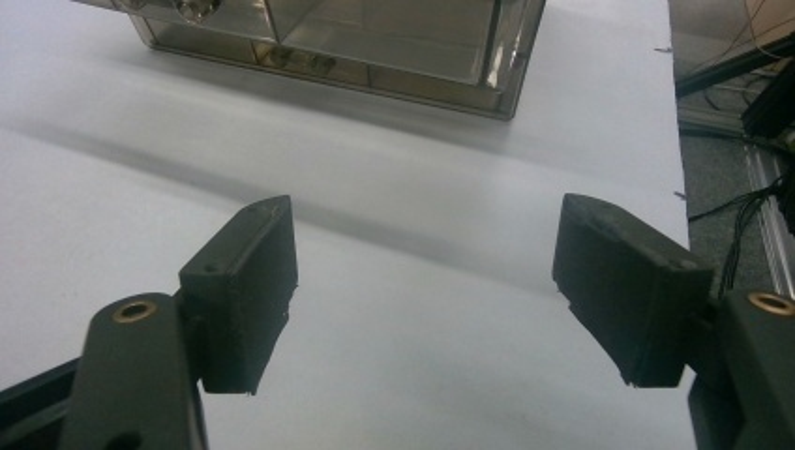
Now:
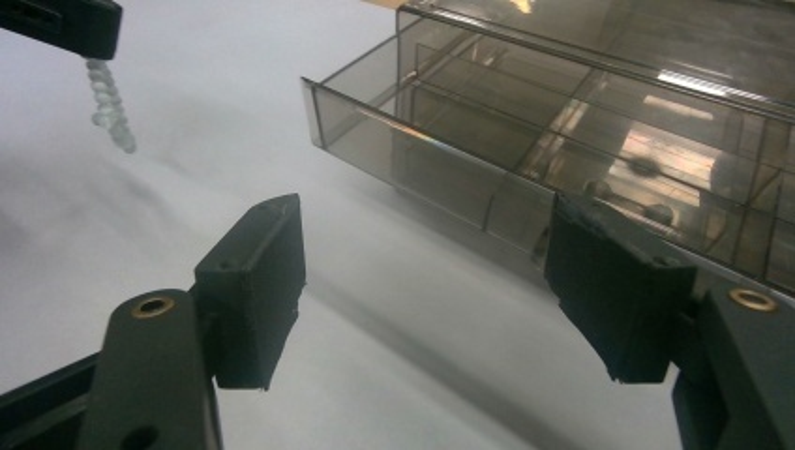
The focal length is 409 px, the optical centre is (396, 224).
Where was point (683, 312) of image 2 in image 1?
on the gripper
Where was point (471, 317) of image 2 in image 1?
[209, 131]
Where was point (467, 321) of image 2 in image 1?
[205, 134]
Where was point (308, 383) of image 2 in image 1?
[50, 206]
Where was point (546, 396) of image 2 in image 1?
[266, 170]
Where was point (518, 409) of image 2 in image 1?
[241, 183]
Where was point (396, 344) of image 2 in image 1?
[137, 163]
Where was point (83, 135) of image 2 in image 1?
out of view
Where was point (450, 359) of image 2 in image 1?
[186, 163]
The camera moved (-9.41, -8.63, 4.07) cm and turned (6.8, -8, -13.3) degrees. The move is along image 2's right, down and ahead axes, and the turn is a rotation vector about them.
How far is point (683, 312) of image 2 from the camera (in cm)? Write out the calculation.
Same point in image 1: it moves with the camera, so can't triangulate
Depth by eye ≈ 7.2 cm
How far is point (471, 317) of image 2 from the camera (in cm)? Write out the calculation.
Same point in image 1: (209, 131)
Lens distortion: small
Without the rotation = (209, 131) rotated by (-6.8, 8, 13.3) degrees = (296, 153)
Shift in x = 296 - 471 = -175 px
Pixels from centre = 296 - 396 = -100 px
Depth = (focal length × move right - pixels from centre × move ahead) / shift = (409 × (-9.41) - (-100) × 4.07) / (-175) = (-3848.69 - (-407)) / (-175) = -3441.69 / (-175) = 19.7 cm
